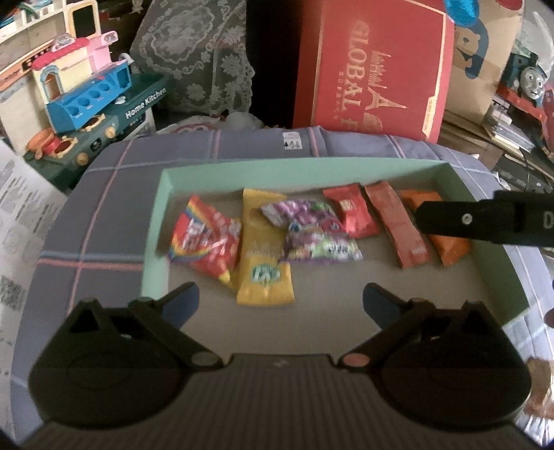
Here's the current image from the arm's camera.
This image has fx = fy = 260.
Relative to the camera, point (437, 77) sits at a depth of 0.415 m.
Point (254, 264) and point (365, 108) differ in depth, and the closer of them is point (254, 264).
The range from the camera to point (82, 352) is 0.048 m.
